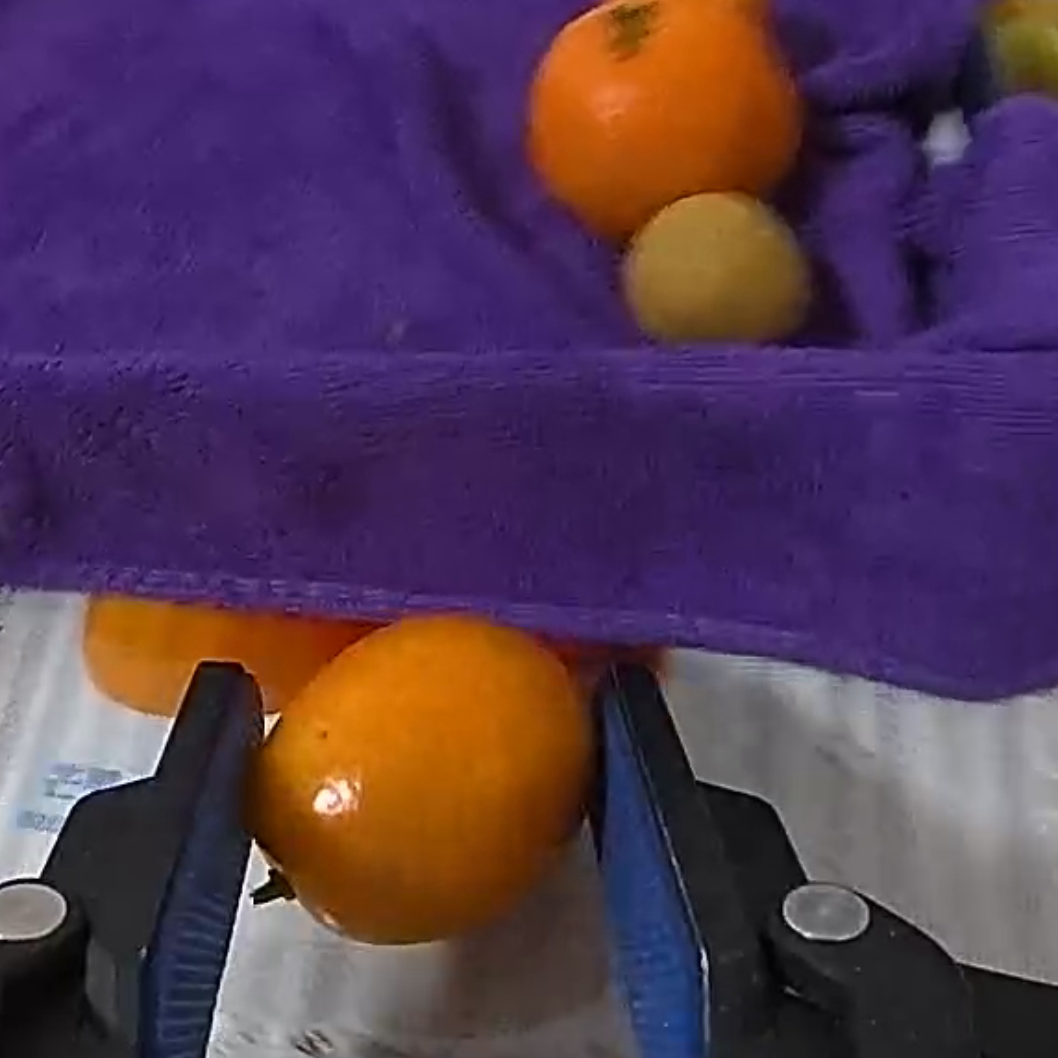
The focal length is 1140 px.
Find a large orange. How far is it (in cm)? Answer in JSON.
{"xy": [417, 787], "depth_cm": 10.1}
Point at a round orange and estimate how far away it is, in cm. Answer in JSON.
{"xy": [653, 102], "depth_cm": 16.0}
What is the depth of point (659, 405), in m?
0.120
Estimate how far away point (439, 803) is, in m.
0.101
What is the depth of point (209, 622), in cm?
15.6
